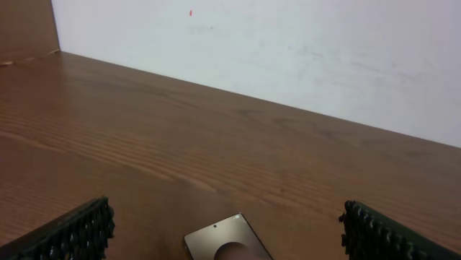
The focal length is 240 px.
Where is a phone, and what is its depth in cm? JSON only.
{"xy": [226, 240], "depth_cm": 25.4}
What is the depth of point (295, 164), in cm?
41.2
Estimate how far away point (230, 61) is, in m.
0.586
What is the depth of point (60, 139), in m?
0.349
